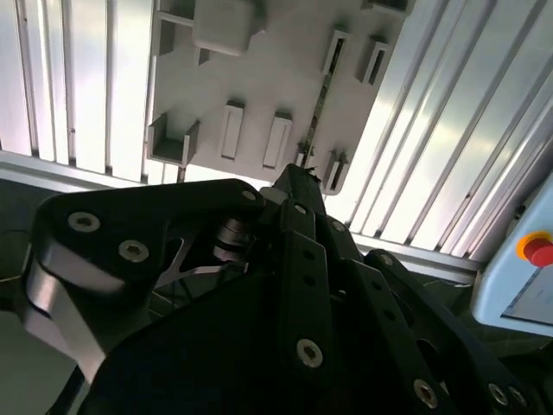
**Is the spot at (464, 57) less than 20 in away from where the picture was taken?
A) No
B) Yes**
B

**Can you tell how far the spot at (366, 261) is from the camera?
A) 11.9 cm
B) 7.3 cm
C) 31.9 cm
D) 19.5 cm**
A

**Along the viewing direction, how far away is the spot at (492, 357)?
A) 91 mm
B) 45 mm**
A

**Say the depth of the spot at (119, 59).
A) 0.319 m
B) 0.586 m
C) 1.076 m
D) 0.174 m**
A

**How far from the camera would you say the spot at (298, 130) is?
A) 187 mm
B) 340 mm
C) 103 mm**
B

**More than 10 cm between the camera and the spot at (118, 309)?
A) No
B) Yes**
A

